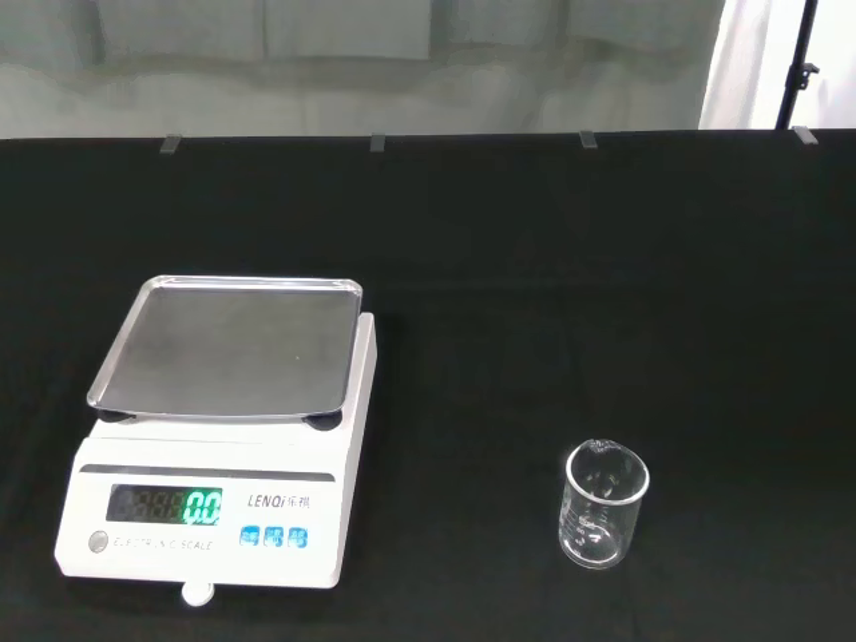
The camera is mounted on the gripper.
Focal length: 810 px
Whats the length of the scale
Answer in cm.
Maybe 26.5 cm.

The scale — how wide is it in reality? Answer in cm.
18.6 cm wide.

